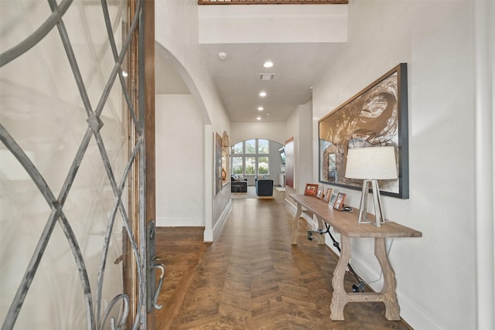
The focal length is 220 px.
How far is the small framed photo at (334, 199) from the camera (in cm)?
270.5
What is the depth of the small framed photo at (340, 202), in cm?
244.5
